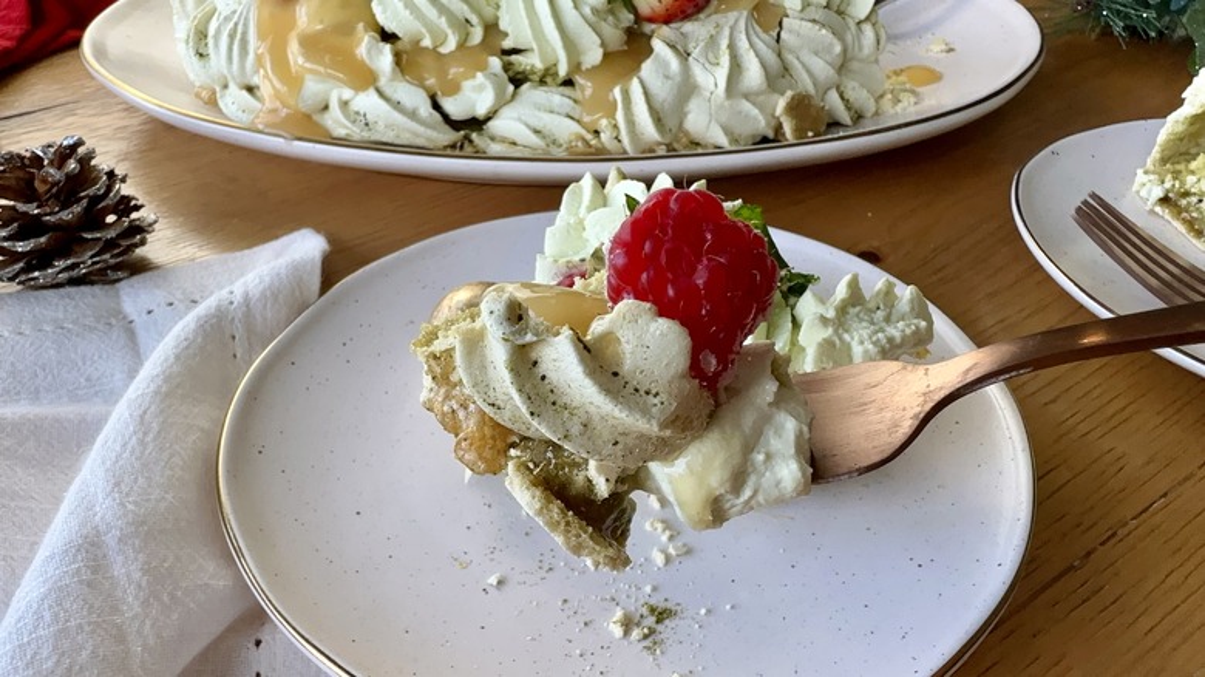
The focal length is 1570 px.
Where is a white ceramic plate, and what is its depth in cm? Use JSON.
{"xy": [1071, 246], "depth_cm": 31.7}
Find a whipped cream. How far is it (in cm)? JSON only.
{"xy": [583, 377], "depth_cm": 22.8}
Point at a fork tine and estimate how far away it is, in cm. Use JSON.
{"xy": [1128, 257], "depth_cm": 31.3}
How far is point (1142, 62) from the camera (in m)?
0.423
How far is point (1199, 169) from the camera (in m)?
0.337
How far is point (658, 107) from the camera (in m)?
0.357
